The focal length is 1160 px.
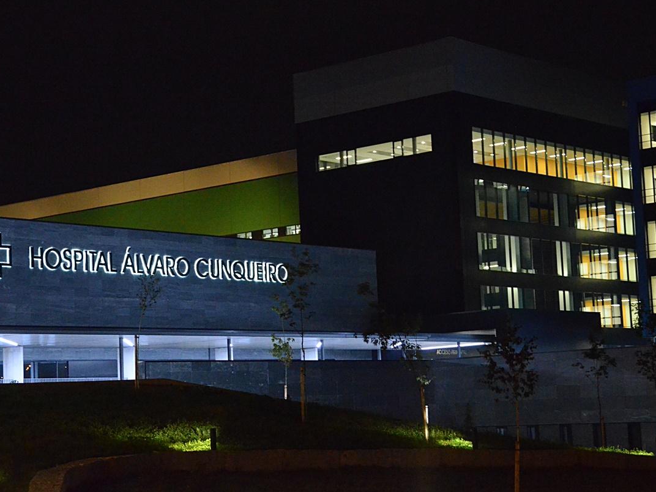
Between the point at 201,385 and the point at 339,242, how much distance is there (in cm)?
3336

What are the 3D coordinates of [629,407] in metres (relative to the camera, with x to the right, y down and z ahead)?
(14.44, 7.71, 55.38)

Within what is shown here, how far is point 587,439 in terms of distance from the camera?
57.4 m

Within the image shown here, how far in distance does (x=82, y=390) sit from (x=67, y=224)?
15.5m

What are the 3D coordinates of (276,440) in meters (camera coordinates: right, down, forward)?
(-1.67, 6.26, 37.28)

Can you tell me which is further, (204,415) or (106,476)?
(204,415)

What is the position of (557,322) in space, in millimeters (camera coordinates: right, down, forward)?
(14548, 4875, 73453)

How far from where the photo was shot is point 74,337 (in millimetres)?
55771

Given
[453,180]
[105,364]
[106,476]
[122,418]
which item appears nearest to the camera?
[106,476]

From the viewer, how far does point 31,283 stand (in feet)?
178

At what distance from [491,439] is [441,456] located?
12.8 m

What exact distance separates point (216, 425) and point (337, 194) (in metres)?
42.5

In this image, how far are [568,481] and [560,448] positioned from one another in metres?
12.8

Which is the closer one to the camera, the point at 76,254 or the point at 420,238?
the point at 76,254

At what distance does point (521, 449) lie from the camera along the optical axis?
135 ft

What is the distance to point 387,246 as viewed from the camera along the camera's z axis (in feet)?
252

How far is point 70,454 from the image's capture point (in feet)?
101

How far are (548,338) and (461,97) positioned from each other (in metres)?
16.7

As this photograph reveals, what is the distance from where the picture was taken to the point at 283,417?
144ft

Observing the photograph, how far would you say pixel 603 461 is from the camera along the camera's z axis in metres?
37.4

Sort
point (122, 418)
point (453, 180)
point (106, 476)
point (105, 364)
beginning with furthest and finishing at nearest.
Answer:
point (453, 180) > point (105, 364) > point (122, 418) > point (106, 476)

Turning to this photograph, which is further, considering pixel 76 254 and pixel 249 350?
pixel 249 350

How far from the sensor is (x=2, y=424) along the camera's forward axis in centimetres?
3397
